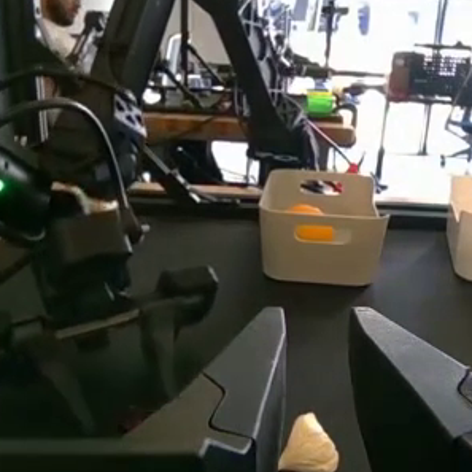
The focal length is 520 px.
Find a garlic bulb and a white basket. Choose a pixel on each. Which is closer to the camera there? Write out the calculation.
Garlic bulb: at (310, 452), depth ≈ 30.0 cm
White basket: at (339, 261), depth ≈ 55.9 cm
Depths: 30.0 < 55.9
Closer: garlic bulb
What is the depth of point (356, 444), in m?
0.334
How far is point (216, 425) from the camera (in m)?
0.061
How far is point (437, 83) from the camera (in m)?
3.054
